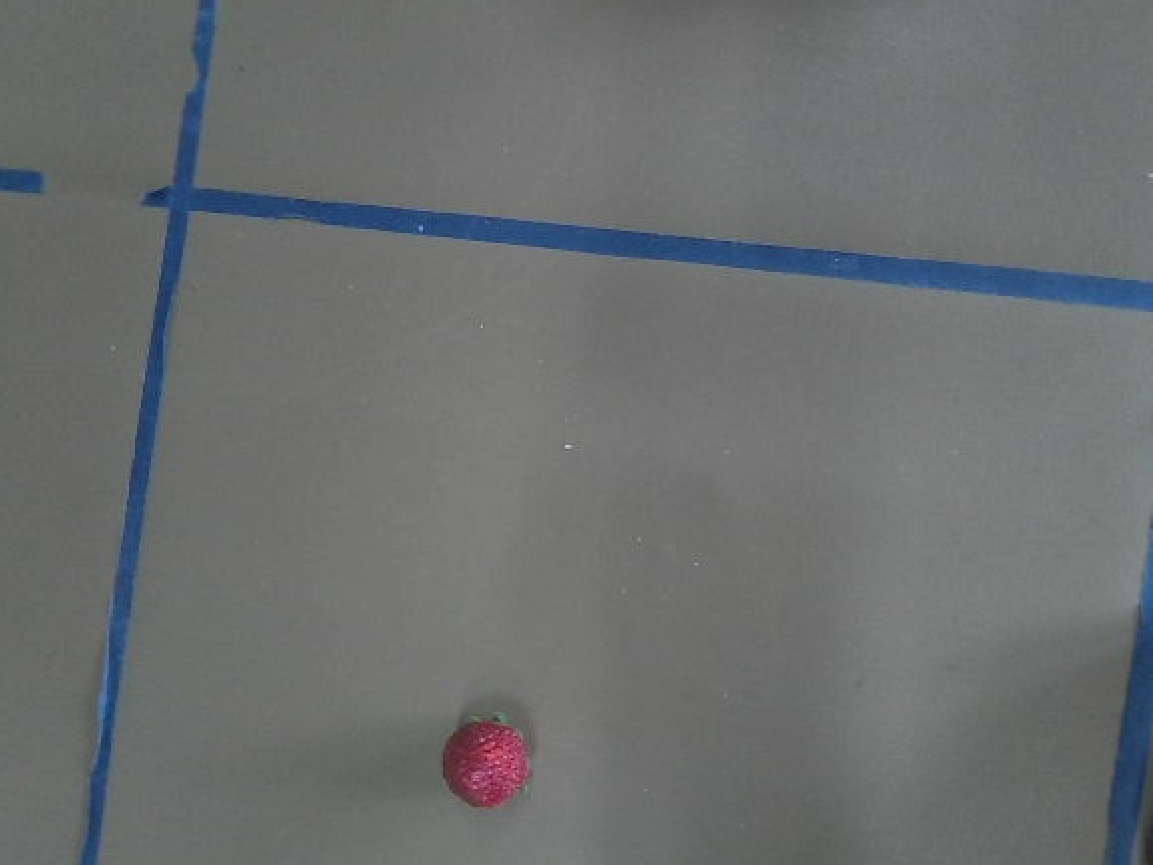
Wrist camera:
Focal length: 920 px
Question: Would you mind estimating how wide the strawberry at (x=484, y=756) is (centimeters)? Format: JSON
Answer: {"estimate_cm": 3.1}

